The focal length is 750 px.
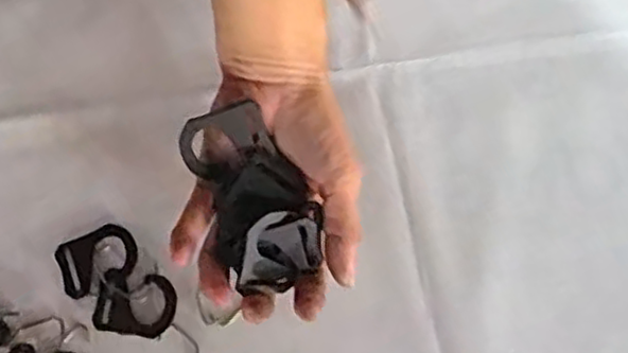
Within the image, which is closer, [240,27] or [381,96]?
[240,27]

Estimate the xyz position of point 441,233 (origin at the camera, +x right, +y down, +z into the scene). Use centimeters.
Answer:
(7.3, 3.3, 42.9)

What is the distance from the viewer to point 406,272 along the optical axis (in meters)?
0.42

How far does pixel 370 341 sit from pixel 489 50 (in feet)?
0.62

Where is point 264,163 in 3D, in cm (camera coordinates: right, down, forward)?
(-2.5, -0.6, 37.3)

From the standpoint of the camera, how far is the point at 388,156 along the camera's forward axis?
1.450 ft

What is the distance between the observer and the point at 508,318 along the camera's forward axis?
0.42 meters

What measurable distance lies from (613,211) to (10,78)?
14.33 inches

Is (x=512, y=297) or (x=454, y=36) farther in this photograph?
(x=454, y=36)

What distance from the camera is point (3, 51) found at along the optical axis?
45.2cm

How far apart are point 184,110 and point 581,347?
10.23 inches

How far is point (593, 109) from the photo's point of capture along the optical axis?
0.45 metres

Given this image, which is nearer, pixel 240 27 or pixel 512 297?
pixel 240 27

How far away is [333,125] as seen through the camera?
1.216 ft

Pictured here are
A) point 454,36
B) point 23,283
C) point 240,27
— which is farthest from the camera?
point 454,36

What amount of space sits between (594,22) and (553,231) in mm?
139

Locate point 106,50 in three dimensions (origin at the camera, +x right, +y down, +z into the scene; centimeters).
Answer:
(-12.6, -7.7, 45.1)

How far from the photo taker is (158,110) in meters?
0.44

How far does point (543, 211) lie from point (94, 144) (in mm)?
263

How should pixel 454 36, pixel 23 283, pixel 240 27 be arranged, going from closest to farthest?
pixel 240 27
pixel 23 283
pixel 454 36

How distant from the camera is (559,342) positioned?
0.41 meters

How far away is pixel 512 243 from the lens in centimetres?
42.5

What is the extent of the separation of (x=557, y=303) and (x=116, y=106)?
277 mm
